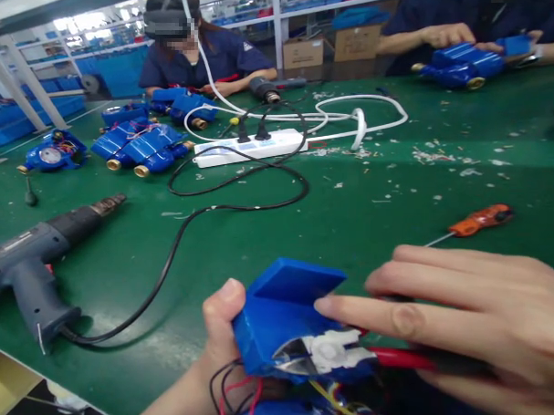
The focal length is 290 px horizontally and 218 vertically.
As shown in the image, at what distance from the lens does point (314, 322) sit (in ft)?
0.634

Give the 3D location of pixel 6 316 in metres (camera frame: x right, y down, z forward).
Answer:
(-0.340, 0.193, 0.316)

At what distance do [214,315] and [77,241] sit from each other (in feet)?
1.156

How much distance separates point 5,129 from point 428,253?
1.393 meters

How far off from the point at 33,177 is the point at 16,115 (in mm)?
832

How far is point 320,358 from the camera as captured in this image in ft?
0.531

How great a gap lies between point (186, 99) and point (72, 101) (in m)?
0.780

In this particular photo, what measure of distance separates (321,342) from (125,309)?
0.869ft

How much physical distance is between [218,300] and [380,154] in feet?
1.753

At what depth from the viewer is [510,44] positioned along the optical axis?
2.785 feet

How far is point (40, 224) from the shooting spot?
358 millimetres

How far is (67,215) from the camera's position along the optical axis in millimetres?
392

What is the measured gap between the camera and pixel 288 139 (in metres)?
0.641

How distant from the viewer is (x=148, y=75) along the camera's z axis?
1.094 metres

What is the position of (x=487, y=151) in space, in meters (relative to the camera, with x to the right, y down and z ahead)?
(0.331, -0.134, 0.615)

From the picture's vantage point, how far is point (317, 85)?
1.032m

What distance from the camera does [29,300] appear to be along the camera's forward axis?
294 millimetres

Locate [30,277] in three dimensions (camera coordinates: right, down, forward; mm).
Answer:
(-309, 126, 317)
